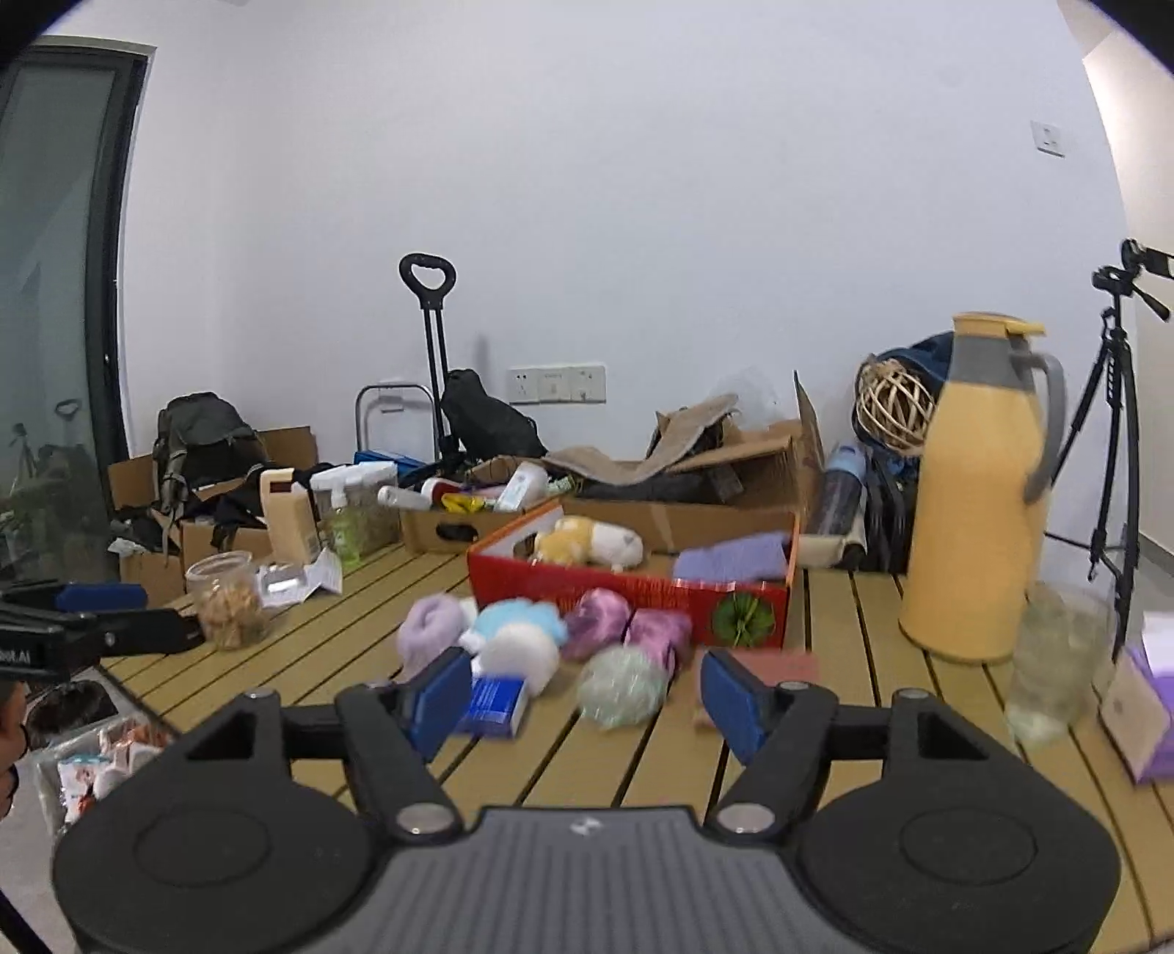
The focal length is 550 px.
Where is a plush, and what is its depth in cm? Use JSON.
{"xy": [577, 541], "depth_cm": 66.4}
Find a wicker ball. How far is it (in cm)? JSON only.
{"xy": [894, 405], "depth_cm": 90.8}
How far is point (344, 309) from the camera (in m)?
1.422
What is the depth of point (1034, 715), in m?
0.288
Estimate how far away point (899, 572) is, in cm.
61.6
